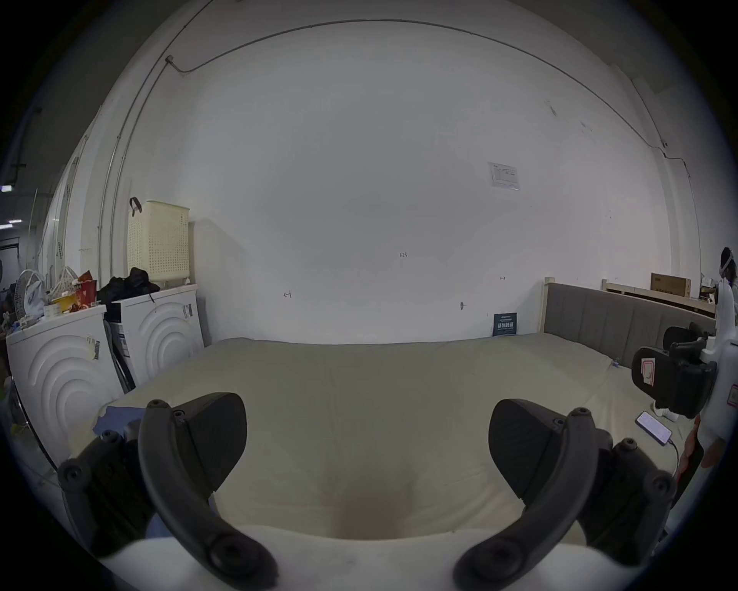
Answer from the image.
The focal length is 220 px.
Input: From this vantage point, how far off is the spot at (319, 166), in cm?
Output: Around 105.9cm.
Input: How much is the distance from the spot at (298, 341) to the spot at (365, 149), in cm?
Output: Around 115.5cm.
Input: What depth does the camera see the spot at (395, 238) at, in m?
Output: Around 1.111m.
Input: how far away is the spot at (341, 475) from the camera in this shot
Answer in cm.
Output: Around 33.7cm.
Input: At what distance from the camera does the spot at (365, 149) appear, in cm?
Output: Around 104.1cm.
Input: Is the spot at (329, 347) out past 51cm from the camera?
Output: Yes.
